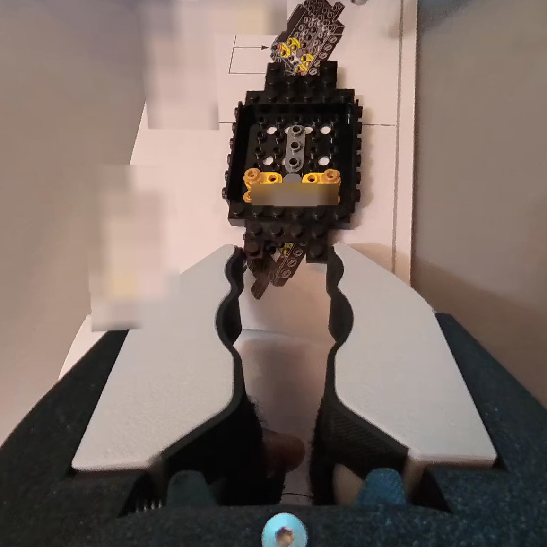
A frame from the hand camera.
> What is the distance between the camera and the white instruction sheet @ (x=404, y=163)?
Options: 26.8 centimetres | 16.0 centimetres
16.0 centimetres
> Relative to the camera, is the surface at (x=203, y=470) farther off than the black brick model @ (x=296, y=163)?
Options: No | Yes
No
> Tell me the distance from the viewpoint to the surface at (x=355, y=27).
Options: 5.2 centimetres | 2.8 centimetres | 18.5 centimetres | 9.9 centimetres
18.5 centimetres
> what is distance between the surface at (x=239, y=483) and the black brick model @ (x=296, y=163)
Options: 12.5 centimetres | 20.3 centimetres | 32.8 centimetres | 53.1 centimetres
12.5 centimetres
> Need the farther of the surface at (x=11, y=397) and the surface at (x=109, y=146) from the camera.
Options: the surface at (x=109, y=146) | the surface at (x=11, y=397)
the surface at (x=109, y=146)
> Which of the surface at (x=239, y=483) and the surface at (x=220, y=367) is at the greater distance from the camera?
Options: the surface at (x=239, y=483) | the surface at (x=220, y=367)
the surface at (x=239, y=483)
